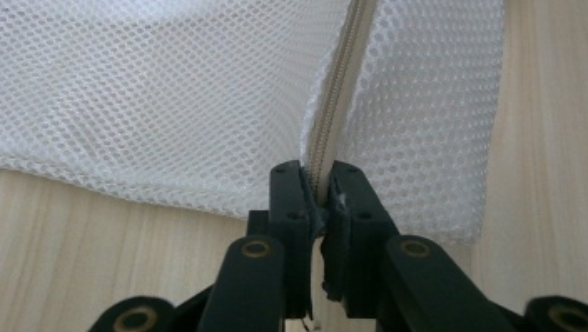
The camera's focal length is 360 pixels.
- Between the zipper tape at (339, 100) and the spot at pixel (249, 29), what's the distance?
1. 109 millimetres
2. 213 millimetres
- 1
- please estimate depth for the zipper tape at (339, 100)
1. 207 millimetres
2. 100 millimetres
- 2
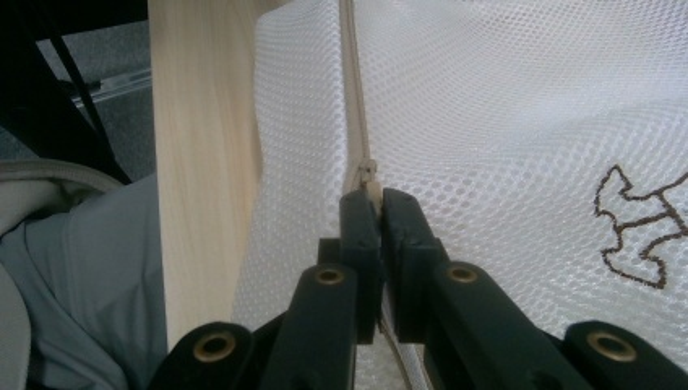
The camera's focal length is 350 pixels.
- Between the spot at pixel (667, 73) and the spot at pixel (567, 96), what's the distance?
1. 62 millimetres
2. 134 millimetres
- 1
- please estimate depth for the spot at pixel (667, 73)
1. 211 millimetres
2. 312 millimetres
- 1
